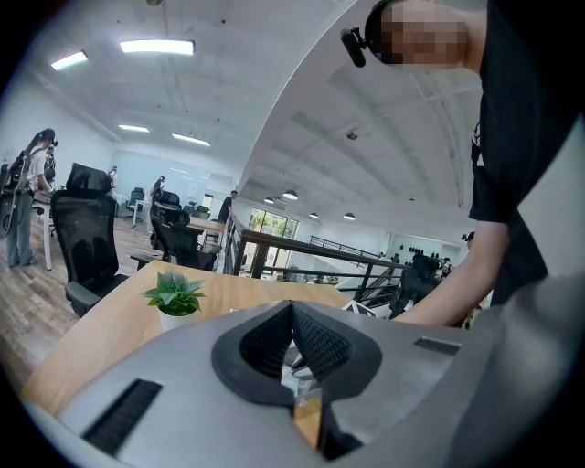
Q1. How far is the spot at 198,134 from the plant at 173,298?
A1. About 5.80 m apart.

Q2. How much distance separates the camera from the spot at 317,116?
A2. 2.54 m.

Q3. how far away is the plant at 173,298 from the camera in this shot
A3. 0.23 m from the camera.

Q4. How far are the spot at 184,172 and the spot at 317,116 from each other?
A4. The distance is about 4.54 m.

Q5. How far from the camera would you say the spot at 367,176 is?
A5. The camera is 4.32 m from the spot at 367,176.

